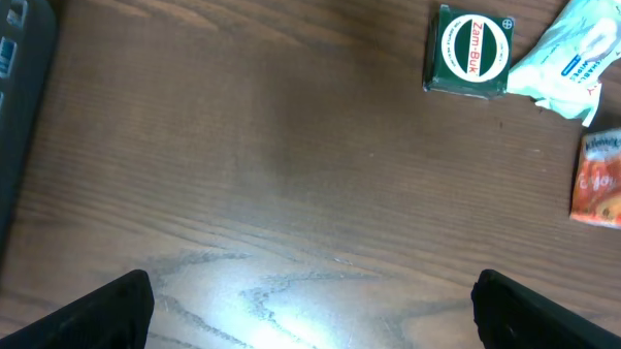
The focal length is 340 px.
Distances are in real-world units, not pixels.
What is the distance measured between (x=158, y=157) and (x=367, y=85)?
0.187 metres

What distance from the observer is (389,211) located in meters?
0.281

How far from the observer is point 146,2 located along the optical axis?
288 mm

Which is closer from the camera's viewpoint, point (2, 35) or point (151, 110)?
point (2, 35)

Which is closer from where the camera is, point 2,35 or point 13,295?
point 2,35

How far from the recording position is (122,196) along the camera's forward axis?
27.7 cm

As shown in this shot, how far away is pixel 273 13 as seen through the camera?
0.289 meters

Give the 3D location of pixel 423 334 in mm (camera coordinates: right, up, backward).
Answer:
(93, -131, -276)

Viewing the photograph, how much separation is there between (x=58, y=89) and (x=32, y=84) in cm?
2.1

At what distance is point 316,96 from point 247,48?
0.073 m

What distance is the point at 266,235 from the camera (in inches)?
10.94

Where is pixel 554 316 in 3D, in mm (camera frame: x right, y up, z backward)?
(48, -28, -66)

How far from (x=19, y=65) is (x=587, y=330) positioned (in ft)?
1.100

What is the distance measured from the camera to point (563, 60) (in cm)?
26.1

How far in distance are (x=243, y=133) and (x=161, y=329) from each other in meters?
0.174

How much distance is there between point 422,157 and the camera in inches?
11.19

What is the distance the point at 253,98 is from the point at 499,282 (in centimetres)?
24.1

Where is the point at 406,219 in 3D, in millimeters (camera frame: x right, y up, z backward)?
(81, -38, -281)

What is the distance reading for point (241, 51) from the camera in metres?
0.287

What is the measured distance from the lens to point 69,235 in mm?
274
